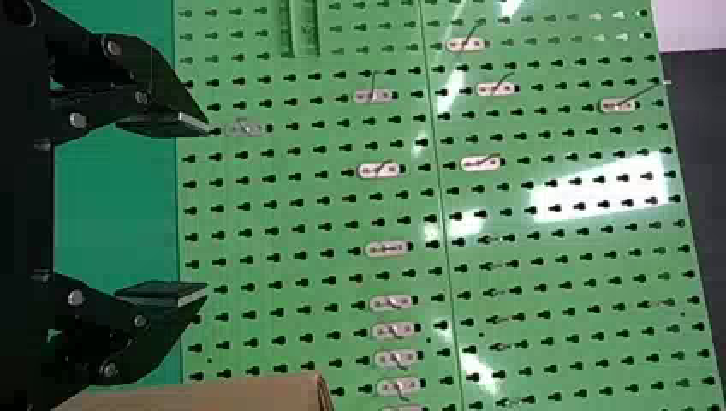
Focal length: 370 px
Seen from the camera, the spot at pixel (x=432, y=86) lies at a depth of 76.1 cm.
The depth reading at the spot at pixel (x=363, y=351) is 69.3 cm.
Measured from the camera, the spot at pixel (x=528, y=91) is 76.8 cm away.
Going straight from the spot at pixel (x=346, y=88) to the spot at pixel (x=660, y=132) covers 66.3 cm.
